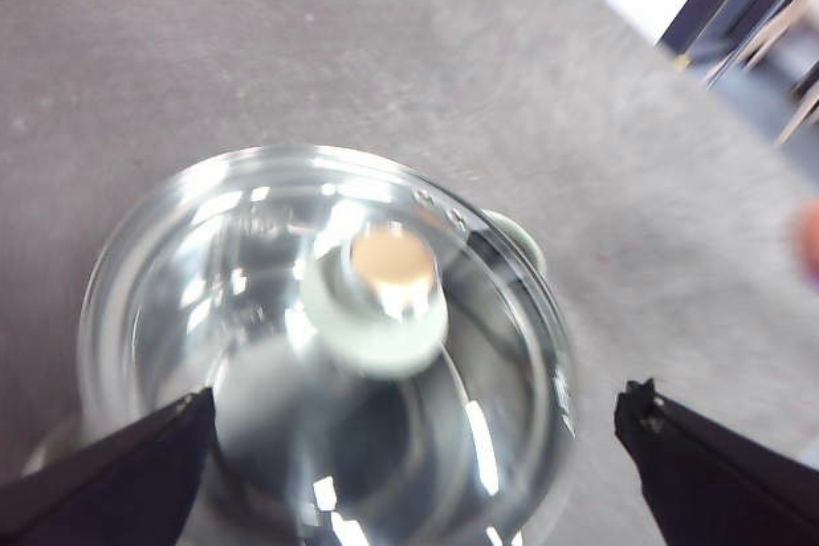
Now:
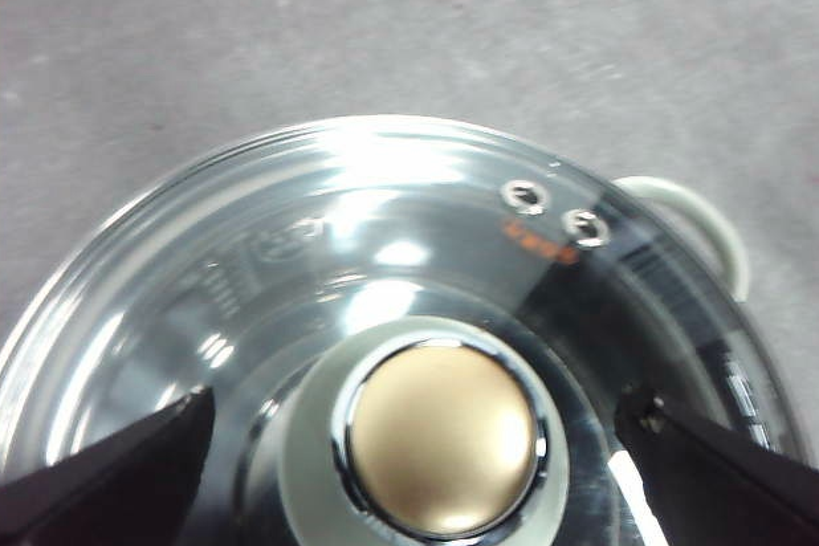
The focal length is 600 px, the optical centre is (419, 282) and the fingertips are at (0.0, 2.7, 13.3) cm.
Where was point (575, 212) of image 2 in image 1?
[451, 208]
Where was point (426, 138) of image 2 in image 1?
[364, 166]
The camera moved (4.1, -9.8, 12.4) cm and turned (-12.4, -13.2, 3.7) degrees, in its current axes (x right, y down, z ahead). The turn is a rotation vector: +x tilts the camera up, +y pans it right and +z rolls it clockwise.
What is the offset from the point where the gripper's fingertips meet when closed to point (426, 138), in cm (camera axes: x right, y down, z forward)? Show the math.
In image 1: (364, 166)
Lens distortion: small
With the camera's turn undone = (364, 166) rotated by (12.4, 13.2, -3.7) degrees = (492, 21)
Disparity in y = 21 − 138 = -117 px
Pixels from centre = 21 − 282 = -261 px
Depth = (focal length × move down − pixels from centre × move ahead) ÷ disparity = (600 × (-9.8) − (-261) × 12.4) ÷ (-117) = (-5880 − (-3236.4)) ÷ (-117) = -2643.6 ÷ (-117) = 22.6 cm
Right of the camera = (x − centre x) × depth ÷ focal length = (426 − 419) × 22.6 ÷ 600 = 0.3 cm
Down from the camera = (y − centre y) × depth ÷ focal length = (138 − 282) × 22.6 ÷ 600 = -5.4 cm
Offset = (right, down, depth) − fingertips = (0.3, -5.4, 22.6) − (0.0, 2.7, 13.3) = (0.3, -8.1, 9.3) cm
Is that point where the fingertips would close? no
